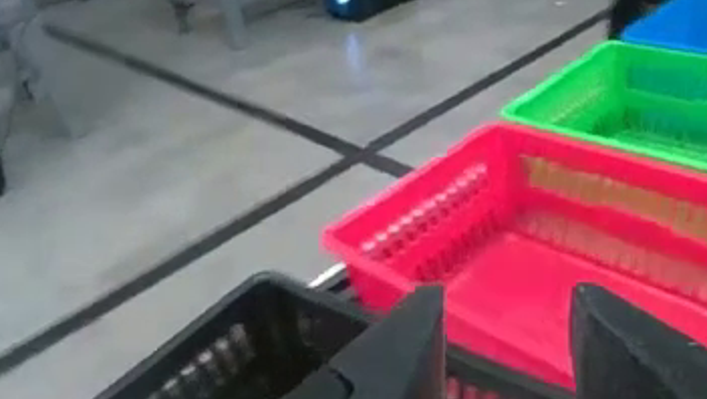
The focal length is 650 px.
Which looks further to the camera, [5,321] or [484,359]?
[5,321]

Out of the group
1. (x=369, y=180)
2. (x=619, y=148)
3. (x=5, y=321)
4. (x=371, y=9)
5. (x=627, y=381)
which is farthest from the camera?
(x=371, y=9)

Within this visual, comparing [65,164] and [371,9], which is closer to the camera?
[65,164]

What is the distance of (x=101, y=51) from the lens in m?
3.898

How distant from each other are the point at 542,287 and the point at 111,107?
3.069 m

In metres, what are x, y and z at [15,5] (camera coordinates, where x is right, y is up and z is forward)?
(-1.308, 0.762, 2.773)

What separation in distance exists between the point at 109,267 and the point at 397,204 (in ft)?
6.134

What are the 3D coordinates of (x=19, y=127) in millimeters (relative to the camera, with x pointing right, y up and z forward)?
(-1443, 312, 3094)

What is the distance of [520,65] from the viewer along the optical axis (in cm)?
268.1

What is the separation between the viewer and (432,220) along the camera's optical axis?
0.923 ft

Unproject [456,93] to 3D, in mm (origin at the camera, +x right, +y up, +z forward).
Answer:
(412, 418, 2557)

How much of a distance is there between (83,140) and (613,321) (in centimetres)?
299.8

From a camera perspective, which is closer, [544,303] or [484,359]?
[484,359]

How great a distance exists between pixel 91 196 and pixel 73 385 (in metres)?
0.945

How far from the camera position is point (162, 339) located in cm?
166.5

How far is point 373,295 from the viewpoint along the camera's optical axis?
9.35 inches

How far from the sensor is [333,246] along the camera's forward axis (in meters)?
0.248

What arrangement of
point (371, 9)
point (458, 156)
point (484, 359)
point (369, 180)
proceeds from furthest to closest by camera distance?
point (371, 9), point (369, 180), point (458, 156), point (484, 359)

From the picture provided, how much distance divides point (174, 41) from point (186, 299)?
7.894 ft

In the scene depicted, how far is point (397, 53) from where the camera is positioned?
9.989 feet

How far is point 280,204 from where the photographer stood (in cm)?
210.1

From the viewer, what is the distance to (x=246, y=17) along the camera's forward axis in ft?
12.995

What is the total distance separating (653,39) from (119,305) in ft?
5.549
